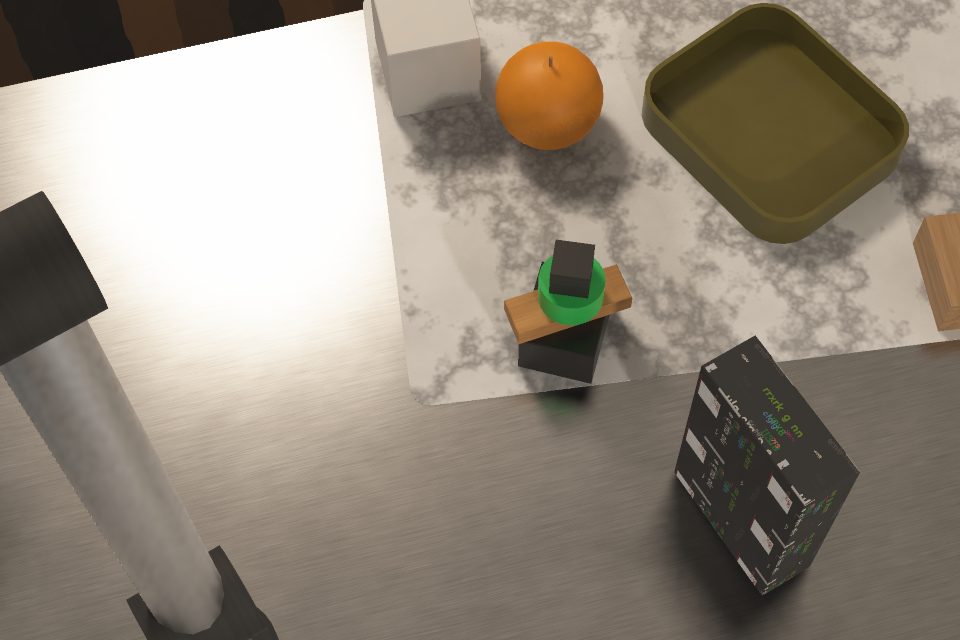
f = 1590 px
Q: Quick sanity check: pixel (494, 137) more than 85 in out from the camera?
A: nope
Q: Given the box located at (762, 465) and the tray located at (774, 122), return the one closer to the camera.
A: the box
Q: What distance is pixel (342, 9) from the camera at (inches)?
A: 67.1 in
